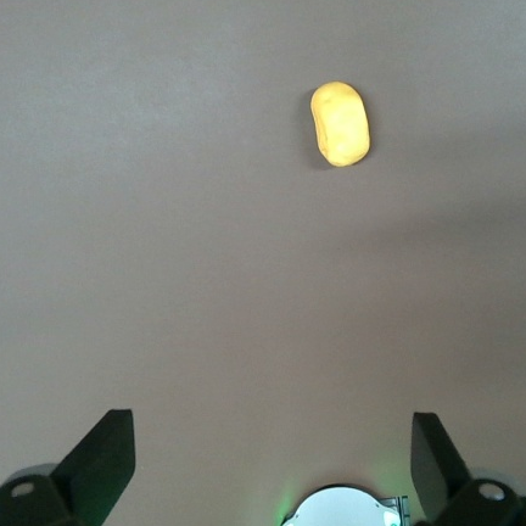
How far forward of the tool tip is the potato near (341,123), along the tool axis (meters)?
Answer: Approximately 0.354 meters.
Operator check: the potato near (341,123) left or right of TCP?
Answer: Right.
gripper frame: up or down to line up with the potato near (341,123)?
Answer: Up.
